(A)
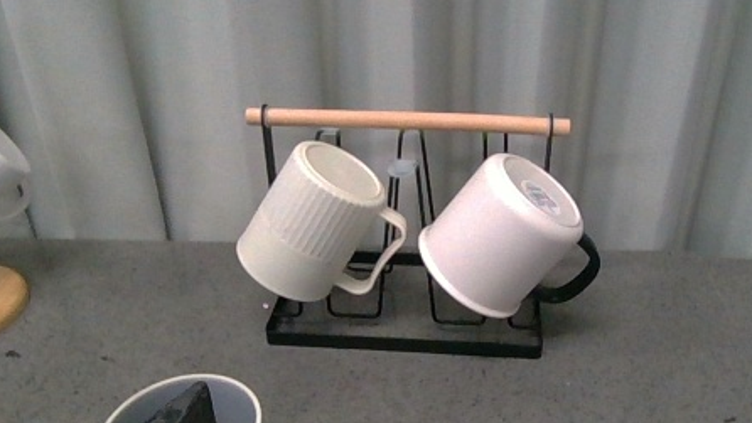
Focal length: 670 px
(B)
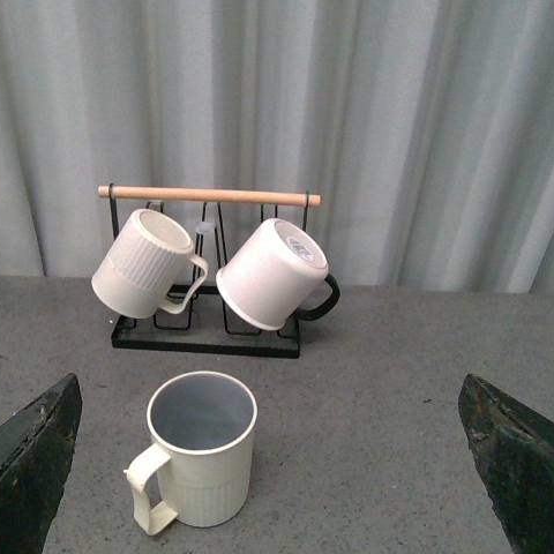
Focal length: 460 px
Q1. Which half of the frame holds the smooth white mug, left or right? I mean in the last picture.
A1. left

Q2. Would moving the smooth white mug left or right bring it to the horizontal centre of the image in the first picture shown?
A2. left

